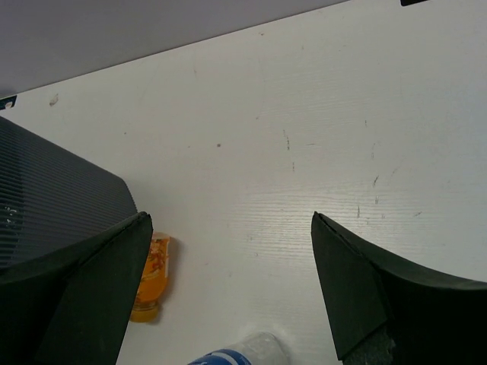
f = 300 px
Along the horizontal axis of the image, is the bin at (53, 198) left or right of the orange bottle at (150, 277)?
left
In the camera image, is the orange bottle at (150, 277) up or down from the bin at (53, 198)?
down
